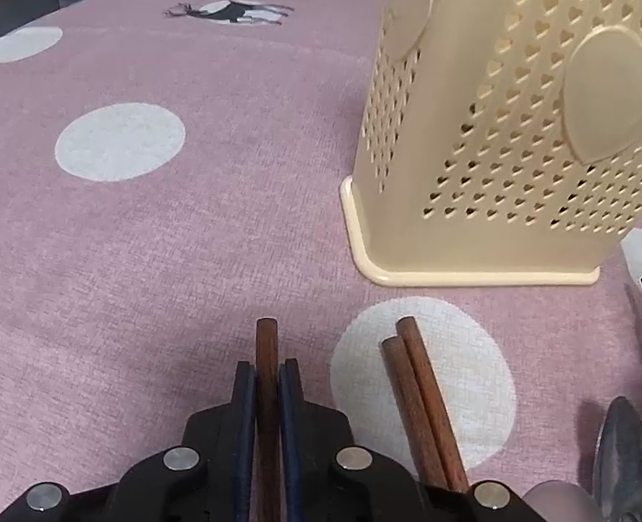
Depth to the surface at (350, 3), please. Use millimeters. Answer in JSON. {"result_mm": 394}
is the surface at (110, 45) more distant from the lens than the surface at (513, 382)
Answer in JSON. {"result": true}
hey which is further back, the surface at (19, 103) or the surface at (238, 251)
Answer in JSON. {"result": "surface at (19, 103)"}
What distance is the surface at (316, 399) from the camera at (millimeters)? Answer in JSON. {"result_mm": 139}
Depth estimate for the surface at (292, 110), please. Use millimeters. Answer in JSON. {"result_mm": 244}
Could you tell me how far apart the surface at (350, 3) and the surface at (238, 251) really are (millimeters)? Answer in JSON. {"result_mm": 345}
